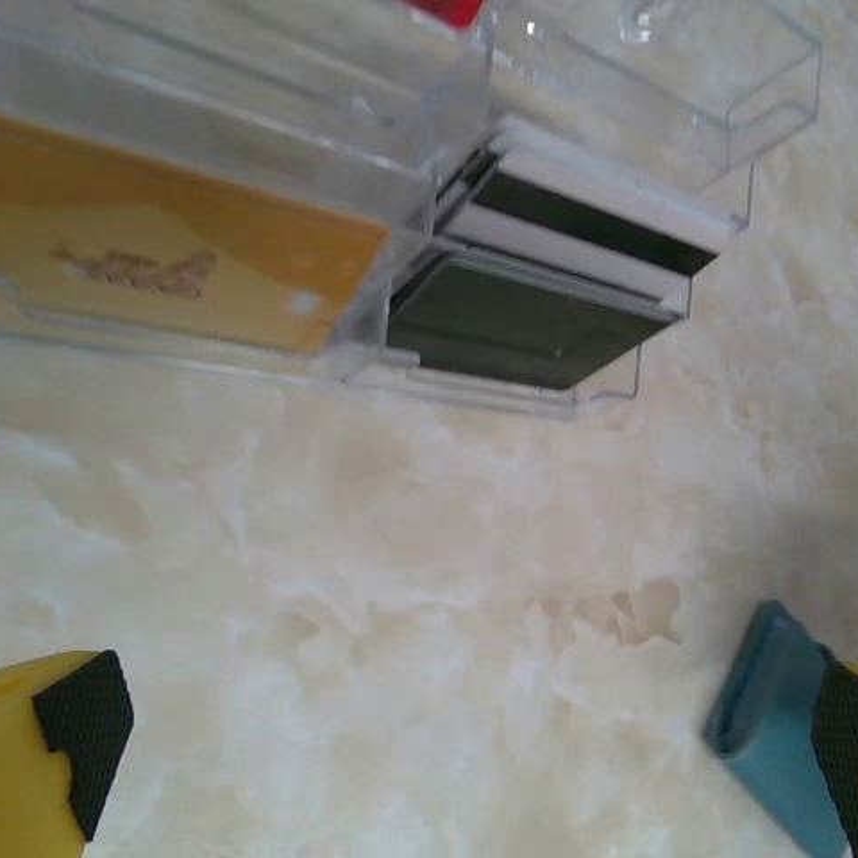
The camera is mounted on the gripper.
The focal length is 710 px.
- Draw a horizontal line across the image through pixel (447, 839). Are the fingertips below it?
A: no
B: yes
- A
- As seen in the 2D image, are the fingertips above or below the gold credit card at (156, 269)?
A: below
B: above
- A
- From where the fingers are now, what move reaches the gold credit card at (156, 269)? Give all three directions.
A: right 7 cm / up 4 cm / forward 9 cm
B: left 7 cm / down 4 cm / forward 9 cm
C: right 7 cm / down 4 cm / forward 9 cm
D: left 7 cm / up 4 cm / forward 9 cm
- D
